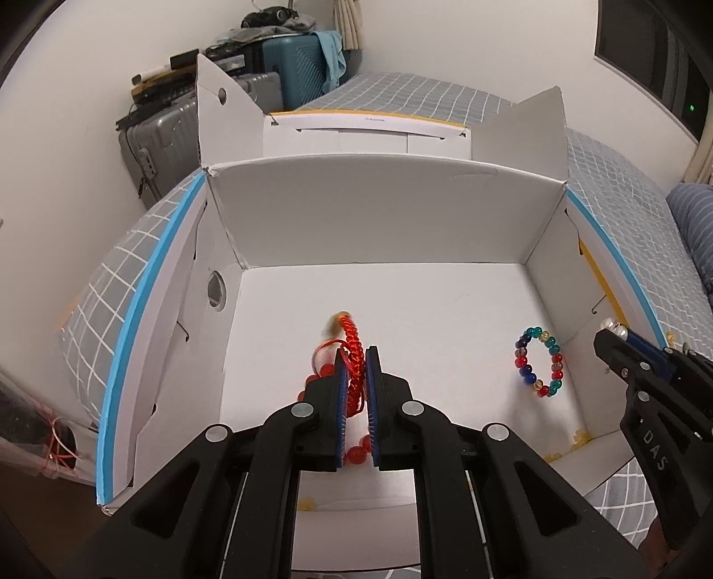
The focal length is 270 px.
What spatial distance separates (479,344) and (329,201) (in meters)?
0.177

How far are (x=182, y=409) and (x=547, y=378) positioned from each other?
29.3 cm

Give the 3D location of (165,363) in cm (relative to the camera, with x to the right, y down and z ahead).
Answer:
(-10.7, 4.0, 12.5)

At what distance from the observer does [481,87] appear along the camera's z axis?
78.3cm

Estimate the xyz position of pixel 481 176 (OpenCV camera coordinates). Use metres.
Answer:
(0.105, -0.096, 0.196)

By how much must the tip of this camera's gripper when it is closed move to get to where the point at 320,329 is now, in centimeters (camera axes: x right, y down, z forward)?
(-2.8, -0.3, 10.0)

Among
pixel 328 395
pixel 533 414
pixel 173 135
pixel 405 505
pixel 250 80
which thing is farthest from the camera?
pixel 250 80

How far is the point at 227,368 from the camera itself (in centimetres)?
20.6

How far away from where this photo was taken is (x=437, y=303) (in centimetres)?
24.9

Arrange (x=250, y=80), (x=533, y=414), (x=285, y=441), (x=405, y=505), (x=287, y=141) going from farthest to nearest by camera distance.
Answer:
(x=250, y=80)
(x=287, y=141)
(x=533, y=414)
(x=405, y=505)
(x=285, y=441)

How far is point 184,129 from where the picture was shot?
1.392 feet

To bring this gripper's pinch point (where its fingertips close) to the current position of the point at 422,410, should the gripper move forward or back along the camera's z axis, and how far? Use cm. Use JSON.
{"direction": "back", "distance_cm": 5.8}

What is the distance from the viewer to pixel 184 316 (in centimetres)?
15.1

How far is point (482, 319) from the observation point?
23.8 cm

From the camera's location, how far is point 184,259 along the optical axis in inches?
5.87

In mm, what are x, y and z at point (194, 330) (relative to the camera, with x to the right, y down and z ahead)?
(-109, 26, 165)

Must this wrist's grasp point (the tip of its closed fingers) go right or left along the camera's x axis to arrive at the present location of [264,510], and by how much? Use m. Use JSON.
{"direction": "left", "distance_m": 0.017}

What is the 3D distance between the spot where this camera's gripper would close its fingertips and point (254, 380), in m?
0.112

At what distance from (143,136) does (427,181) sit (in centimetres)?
59.1

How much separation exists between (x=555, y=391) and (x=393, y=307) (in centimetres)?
17.6

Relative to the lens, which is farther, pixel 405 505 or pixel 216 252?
pixel 216 252

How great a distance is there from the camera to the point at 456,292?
256 millimetres

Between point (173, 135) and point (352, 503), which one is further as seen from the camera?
point (173, 135)

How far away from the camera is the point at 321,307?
0.243 meters

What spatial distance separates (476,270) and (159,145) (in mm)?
619

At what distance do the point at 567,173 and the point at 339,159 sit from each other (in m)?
0.223

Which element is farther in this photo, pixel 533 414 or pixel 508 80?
pixel 508 80
